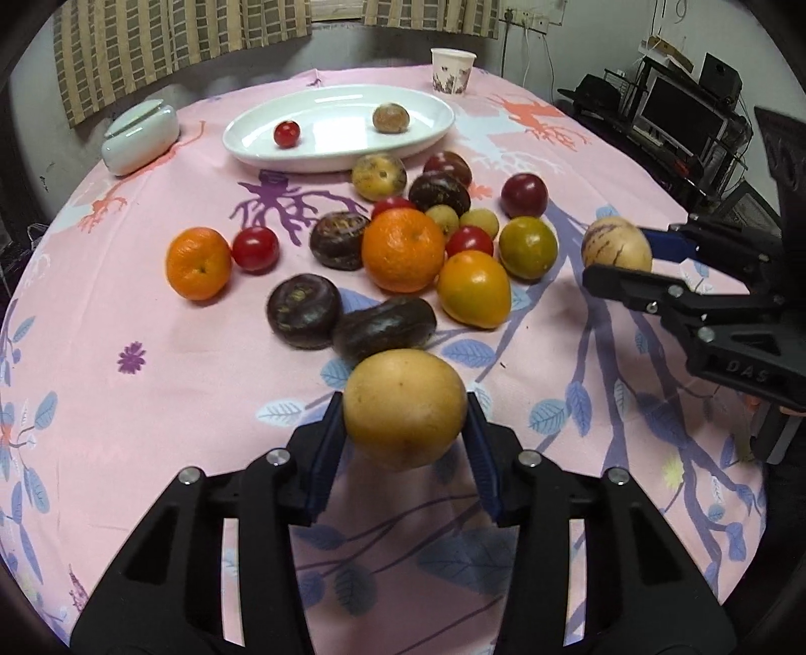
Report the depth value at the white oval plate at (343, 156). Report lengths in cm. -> I'd estimate 21.2 cm.
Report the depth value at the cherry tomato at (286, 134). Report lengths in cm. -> I'd estimate 25.6 cm.
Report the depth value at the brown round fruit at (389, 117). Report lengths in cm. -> I'd estimate 27.6 cm.
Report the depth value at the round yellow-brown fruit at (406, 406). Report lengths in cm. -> I'd estimate 9.6 cm.
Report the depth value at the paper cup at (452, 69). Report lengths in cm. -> I'd estimate 35.8 cm.
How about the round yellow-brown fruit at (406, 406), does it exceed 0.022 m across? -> Yes
